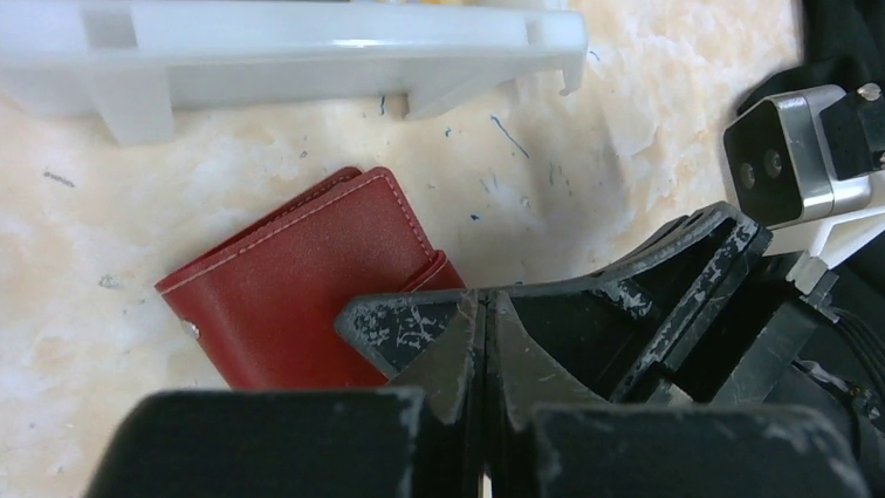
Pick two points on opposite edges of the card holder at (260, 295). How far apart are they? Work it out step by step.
Real span ≈ 7.8 cm
Edges: (217, 366), (424, 237)
Span in pixels = √((424 − 217)² + (366 − 237)²) = 244 px
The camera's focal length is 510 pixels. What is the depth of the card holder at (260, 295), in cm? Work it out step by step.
Distance from the camera = focal length × real span / span in pixels = 510 × 7.8 / 244 = 16.3 cm
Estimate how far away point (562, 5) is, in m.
0.179
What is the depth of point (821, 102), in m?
0.152
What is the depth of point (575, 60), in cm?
14.5
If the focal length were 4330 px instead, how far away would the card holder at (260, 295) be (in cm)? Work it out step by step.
Distance from the camera = focal length × real span / span in pixels = 4330 × 7.8 / 244 = 138.4 cm
